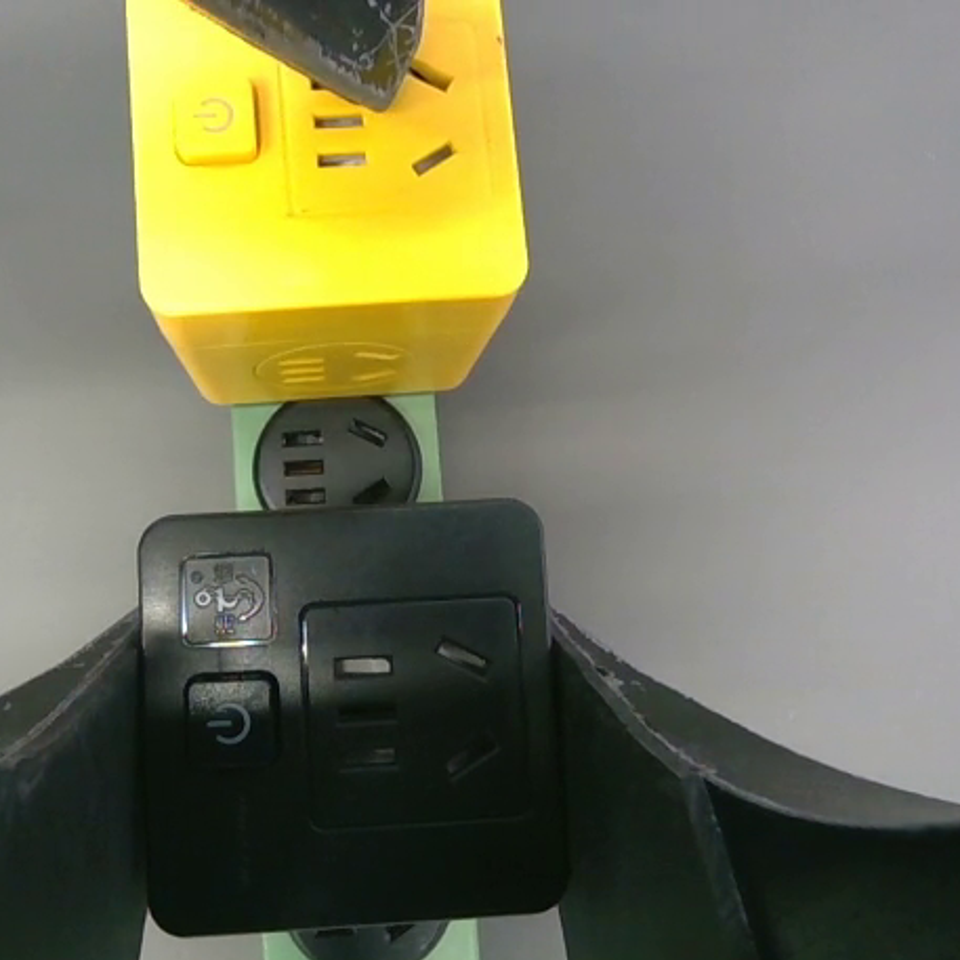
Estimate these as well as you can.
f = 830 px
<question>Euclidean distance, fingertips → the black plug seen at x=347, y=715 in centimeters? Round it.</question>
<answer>That's about 4cm.</answer>
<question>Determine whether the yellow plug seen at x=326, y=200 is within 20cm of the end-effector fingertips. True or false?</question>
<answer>true</answer>
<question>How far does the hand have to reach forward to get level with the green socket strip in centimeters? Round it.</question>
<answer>4cm from the fingertips.</answer>
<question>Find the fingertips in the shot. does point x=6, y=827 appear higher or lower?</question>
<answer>Point x=6, y=827 is lower in the shot.</answer>
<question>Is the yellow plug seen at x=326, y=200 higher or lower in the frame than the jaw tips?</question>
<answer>In the frame, the yellow plug seen at x=326, y=200 appears higher than the jaw tips.</answer>
